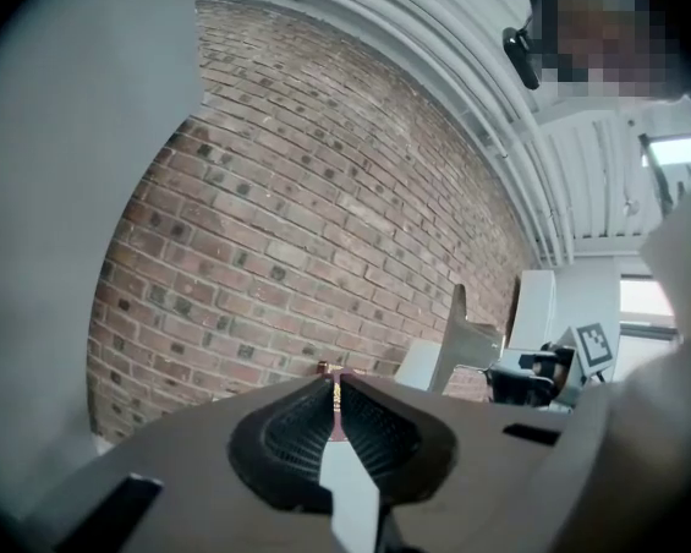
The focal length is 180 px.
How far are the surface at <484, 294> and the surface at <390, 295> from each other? I'd say 77.0 centimetres.
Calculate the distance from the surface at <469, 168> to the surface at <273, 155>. About 113.1 centimetres.
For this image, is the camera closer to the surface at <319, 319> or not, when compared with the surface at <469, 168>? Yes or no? Yes.
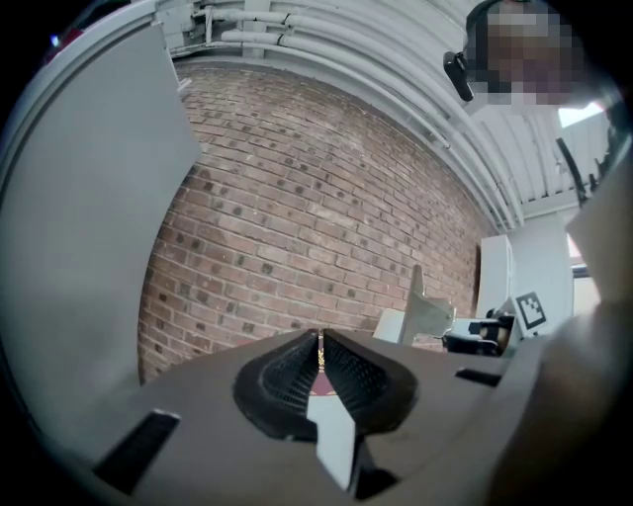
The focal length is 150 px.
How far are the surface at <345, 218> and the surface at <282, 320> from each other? I'd say 50.2 centimetres.
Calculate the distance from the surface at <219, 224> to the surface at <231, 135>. About 45.3 centimetres.
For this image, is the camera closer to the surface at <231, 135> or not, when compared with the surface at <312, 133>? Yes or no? Yes.
